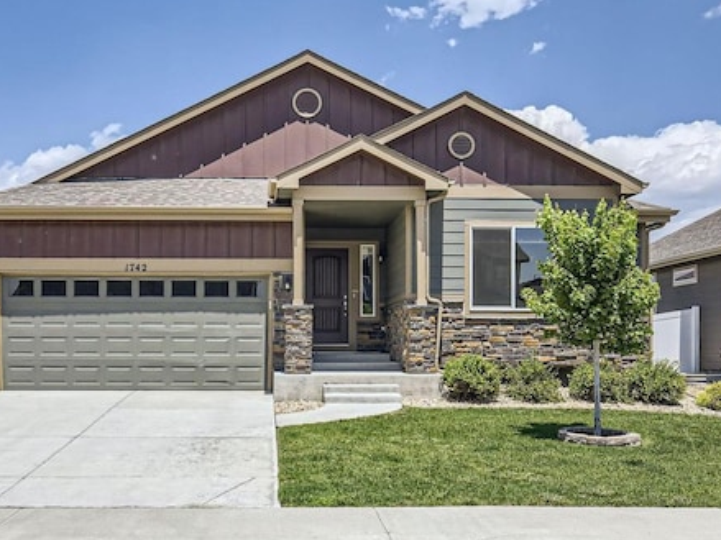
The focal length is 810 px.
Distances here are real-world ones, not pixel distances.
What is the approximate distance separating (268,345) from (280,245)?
189 centimetres

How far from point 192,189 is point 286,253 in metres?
2.72

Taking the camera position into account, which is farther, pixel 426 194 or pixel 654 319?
pixel 654 319

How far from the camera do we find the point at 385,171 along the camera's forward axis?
14596mm

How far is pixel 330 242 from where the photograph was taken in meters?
17.3

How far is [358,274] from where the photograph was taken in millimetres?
17364

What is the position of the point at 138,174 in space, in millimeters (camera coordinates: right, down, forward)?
(-4870, -2098, 17428)

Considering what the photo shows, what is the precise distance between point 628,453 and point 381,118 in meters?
10.5

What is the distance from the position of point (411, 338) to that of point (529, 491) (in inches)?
258

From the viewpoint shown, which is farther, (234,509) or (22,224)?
(22,224)

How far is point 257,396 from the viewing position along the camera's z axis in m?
14.4

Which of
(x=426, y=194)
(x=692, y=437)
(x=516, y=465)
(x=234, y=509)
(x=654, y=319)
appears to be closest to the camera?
(x=234, y=509)

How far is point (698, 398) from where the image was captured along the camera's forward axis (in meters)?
14.2

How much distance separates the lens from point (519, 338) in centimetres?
1546

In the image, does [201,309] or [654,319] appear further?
[654,319]

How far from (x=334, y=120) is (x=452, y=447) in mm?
9933

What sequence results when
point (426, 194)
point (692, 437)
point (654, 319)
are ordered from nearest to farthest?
point (692, 437) → point (426, 194) → point (654, 319)

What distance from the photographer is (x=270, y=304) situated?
15.0 metres

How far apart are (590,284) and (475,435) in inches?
98.4

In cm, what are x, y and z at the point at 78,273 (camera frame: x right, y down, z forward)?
(-527, 6, 1469)

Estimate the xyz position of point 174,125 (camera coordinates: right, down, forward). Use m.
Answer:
(-4.08, -3.18, 17.51)

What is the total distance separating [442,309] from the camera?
1535 cm

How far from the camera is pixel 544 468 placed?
9.10 meters
